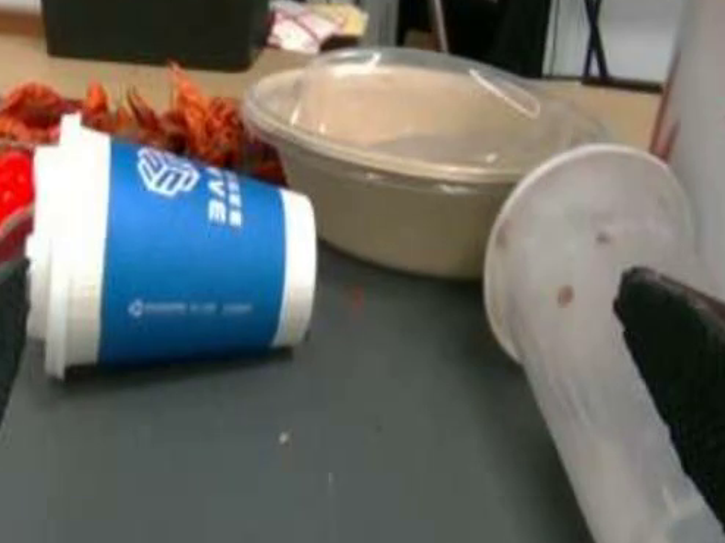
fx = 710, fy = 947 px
true distance the blue paper cup at (168, 259) to the beige bowl at (413, 185) (inches):
5.1
deeper of the blue paper cup at (168, 259) and the beige bowl at (413, 185):
beige bowl
length of the blue paper cup at (168, 259) (inches):
4.9
